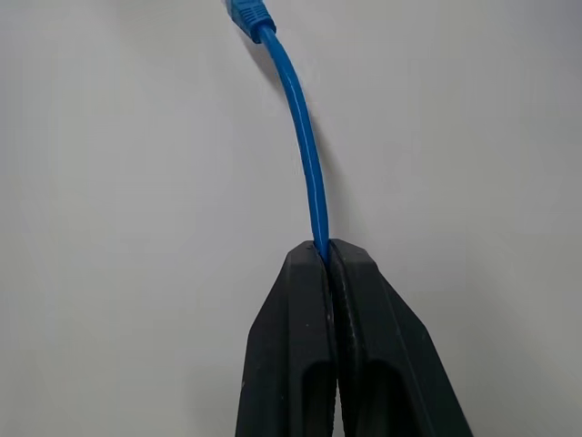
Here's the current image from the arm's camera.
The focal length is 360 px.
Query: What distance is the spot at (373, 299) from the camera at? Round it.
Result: About 0.07 m.
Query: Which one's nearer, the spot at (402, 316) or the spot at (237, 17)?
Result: The spot at (402, 316).
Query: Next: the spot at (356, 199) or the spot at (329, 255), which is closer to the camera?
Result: The spot at (329, 255).
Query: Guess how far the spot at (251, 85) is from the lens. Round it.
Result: About 0.16 m.
